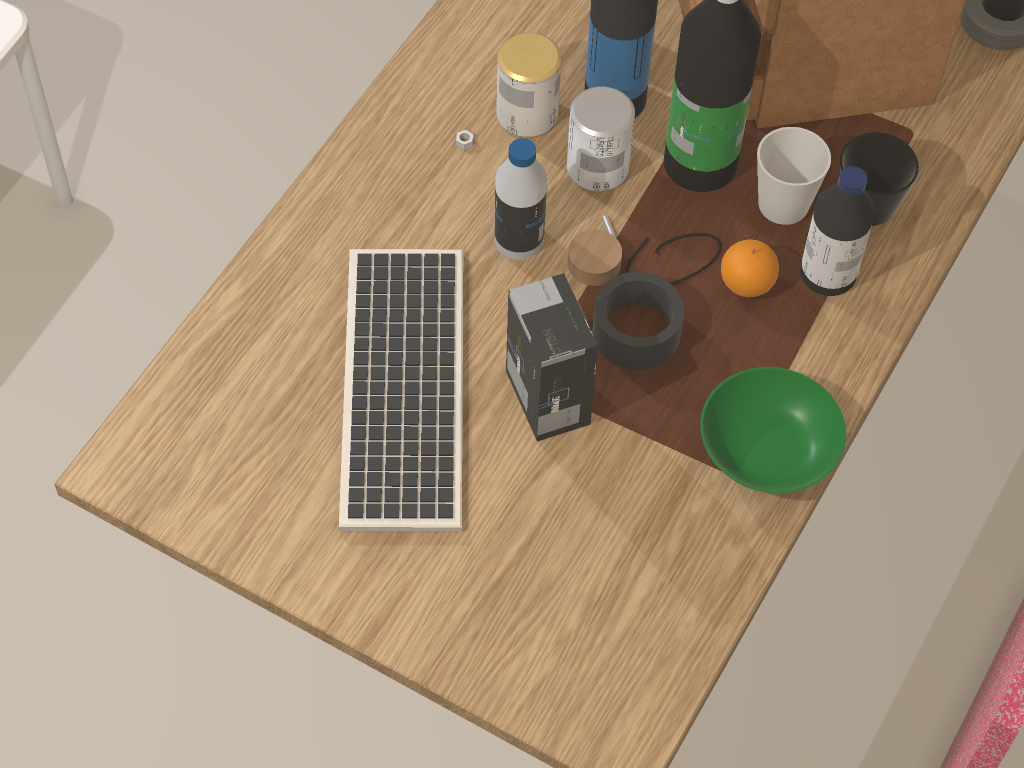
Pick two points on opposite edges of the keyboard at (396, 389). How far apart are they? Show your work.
Real size ≈ 12.9 cm
Endpoints: (344, 389), (462, 390)
Size in pixels = √((462 - 344)² + (390 - 389)²) = 118 px
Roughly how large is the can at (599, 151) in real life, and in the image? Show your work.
Real size ≈ 12.4 cm
Endpoints: (596, 190), (604, 87)
Size in pixels = √((604 - 596)² + (190 - 87)²) = 103 px
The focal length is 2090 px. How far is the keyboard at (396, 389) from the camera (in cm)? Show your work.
Depth = focal length · real size / size in pixels = 2090 · 12.9 / 118 = 228.5 cm
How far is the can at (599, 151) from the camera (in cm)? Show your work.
Depth = focal length · real size / size in pixels = 2090 · 12.4 / 103 = 251.6 cm
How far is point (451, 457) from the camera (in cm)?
224.4
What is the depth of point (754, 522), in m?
2.229
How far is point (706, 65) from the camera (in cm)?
226.4
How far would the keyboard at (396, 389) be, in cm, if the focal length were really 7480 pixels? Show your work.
Depth = focal length · real size / size in pixels = 7480 · 12.9 / 118 = 817.7 cm
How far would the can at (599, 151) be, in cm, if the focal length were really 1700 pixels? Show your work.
Depth = focal length · real size / size in pixels = 1700 · 12.4 / 103 = 204.7 cm
